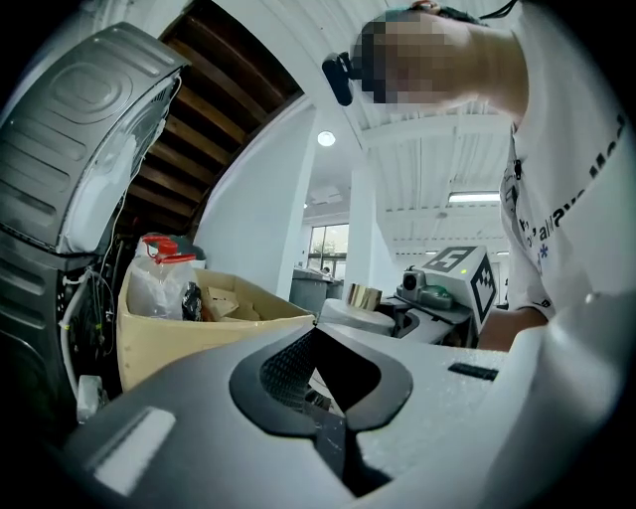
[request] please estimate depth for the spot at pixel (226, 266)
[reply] 1.01 m.
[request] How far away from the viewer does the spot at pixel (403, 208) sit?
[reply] 2.80 m.
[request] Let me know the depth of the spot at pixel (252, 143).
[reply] 1.51 m.
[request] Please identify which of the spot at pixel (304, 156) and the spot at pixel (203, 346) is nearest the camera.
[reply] The spot at pixel (203, 346).
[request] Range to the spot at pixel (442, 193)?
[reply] 2.07 m.
